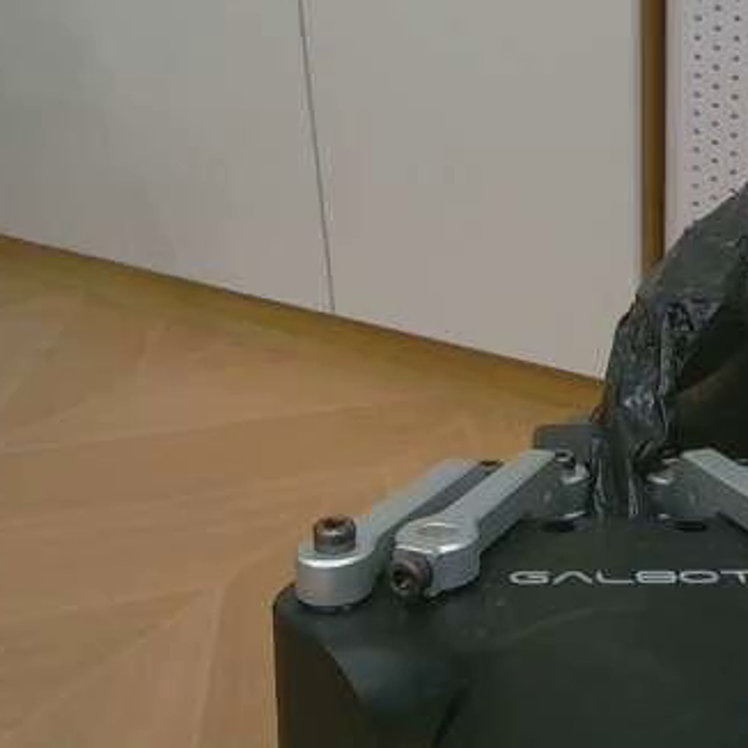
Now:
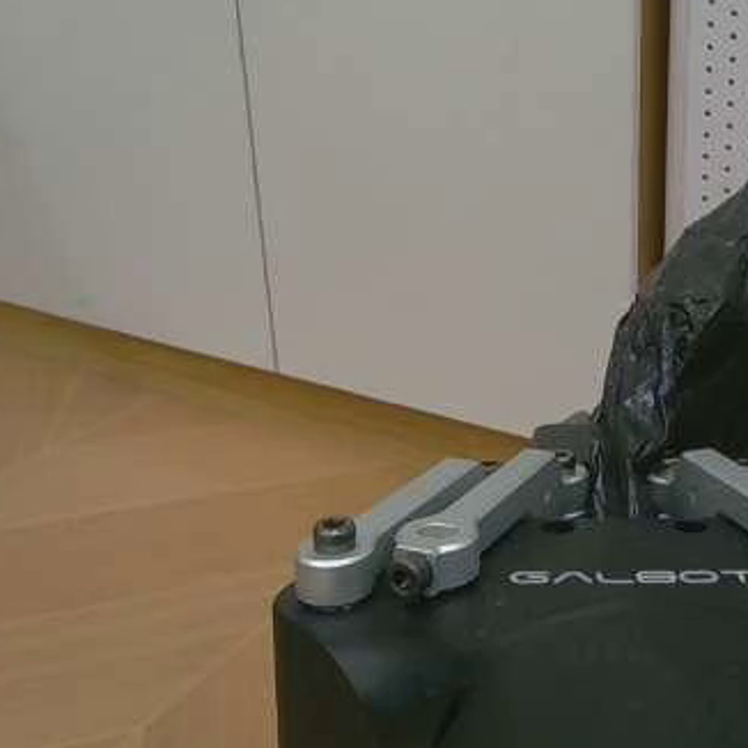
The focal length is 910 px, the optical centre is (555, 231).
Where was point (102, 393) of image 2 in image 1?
[172, 332]
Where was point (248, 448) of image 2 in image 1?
[303, 378]
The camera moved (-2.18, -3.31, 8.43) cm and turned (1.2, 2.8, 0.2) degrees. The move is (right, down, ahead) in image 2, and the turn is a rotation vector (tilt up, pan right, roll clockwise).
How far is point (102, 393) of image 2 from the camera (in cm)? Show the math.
Match in image 1: (172, 332)
Lens distortion: small
Corrected for the turn = (172, 332) rotated by (-1.2, -2.8, -0.2) degrees = (118, 355)
Parallax in y = 355 - 393 = -38 px
Pixels from centre = 355 - 231 = 124 px
Depth = (focal length × move down - pixels from centre × move ahead) / parallax = (910 × (-3.31) - 124 × 8.43) / (-38) = (-3012.1 - 1045.32) / (-38) = -4057.42 / (-38) = 106.8 cm
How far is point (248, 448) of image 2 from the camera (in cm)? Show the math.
Match in image 1: (303, 378)
Lens distortion: small
Corrected for the turn = (303, 378) rotated by (-1.2, -2.8, -0.2) degrees = (254, 401)
Parallax in y = 401 - 448 = -47 px
Pixels from centre = 401 - 231 = 170 px
Depth = (focal length × move down - pixels from centre × move ahead) / parallax = (910 × (-3.31) - 170 × 8.43) / (-47) = (-3012.1 - 1433.1) / (-47) = -4445.2 / (-47) = 94.6 cm
